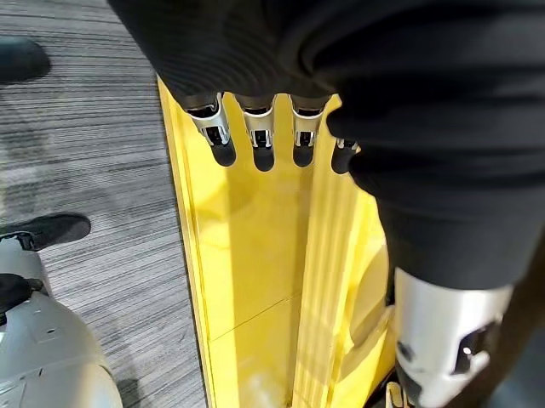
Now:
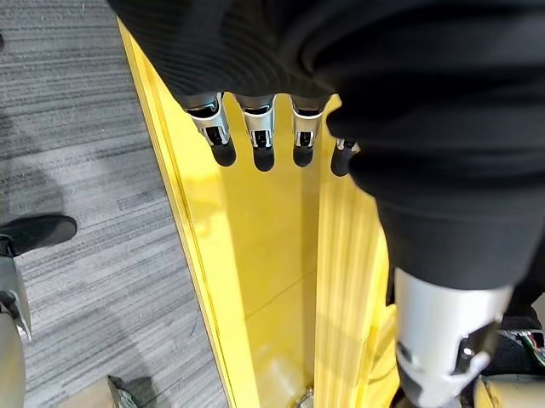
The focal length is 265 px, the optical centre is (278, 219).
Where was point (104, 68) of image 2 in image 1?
[134, 94]
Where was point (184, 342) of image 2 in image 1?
[173, 348]
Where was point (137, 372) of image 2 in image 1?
[125, 373]
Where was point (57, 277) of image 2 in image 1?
[66, 274]
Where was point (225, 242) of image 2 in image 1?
[224, 254]
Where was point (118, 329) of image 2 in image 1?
[114, 329]
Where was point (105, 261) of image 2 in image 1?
[111, 263]
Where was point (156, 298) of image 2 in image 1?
[152, 302]
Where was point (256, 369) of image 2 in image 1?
[241, 379]
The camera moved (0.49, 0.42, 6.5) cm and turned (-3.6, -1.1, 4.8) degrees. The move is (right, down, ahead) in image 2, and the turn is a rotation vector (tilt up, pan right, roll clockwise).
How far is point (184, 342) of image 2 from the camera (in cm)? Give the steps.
In image 1: (173, 348)
Lens distortion: small
With the camera's turn undone = (173, 348) rotated by (3.6, 1.1, -4.8) degrees = (192, 335)
Shift in x = 192 − 184 = 8 px, too small to triangulate
Depth ≈ 85.5 cm
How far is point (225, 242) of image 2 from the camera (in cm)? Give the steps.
In image 1: (224, 254)
Lens distortion: small
With the camera's turn undone = (224, 254) rotated by (3.6, 1.1, -4.8) degrees = (232, 241)
Shift in x = 232 − 225 = 7 px, too small to triangulate
Depth ≈ 56.3 cm
